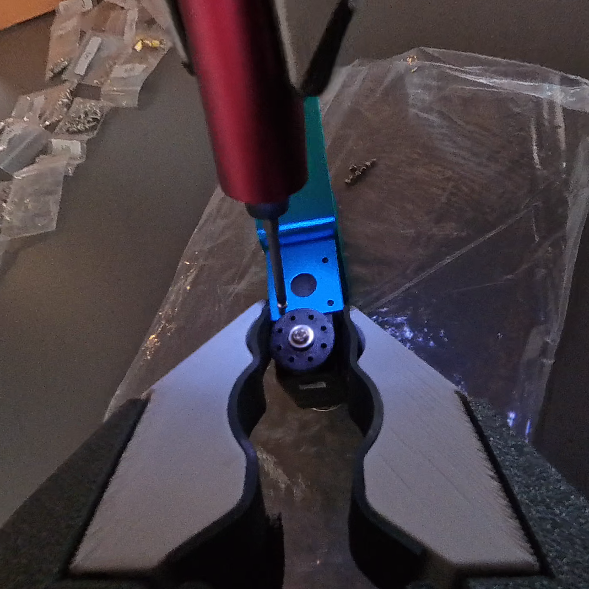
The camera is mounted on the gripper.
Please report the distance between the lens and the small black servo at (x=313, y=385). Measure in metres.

0.131m

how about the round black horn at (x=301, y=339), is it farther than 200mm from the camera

no

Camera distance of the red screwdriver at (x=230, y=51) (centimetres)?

8.2cm

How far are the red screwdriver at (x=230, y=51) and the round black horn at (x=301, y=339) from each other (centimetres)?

7.1cm

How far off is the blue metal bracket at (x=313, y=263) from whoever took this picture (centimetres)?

14.0cm

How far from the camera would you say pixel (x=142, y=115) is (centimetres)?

30.4cm

